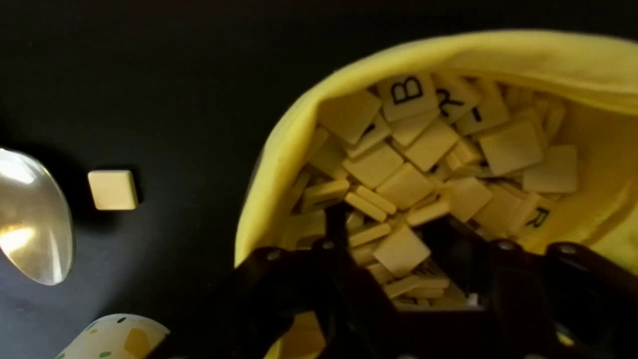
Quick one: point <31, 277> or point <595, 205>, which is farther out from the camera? Point <31, 277>
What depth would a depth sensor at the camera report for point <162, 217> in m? 0.176 meters
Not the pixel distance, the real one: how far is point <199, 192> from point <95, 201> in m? 0.048 meters
